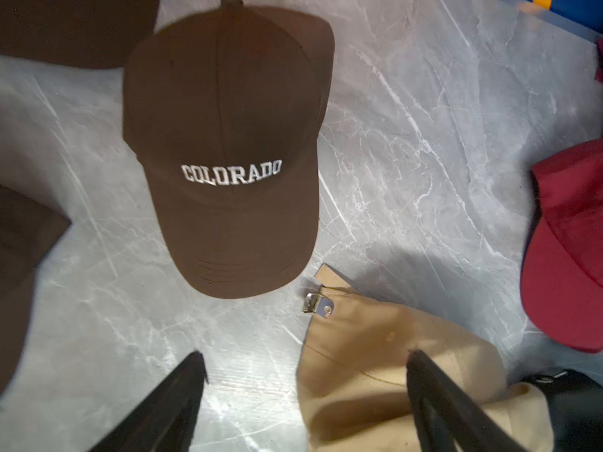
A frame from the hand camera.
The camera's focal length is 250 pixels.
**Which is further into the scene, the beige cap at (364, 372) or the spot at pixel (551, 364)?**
the spot at pixel (551, 364)

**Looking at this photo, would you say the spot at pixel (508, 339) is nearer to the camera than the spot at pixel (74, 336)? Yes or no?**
no

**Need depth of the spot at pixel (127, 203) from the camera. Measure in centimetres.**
around 24.7 cm

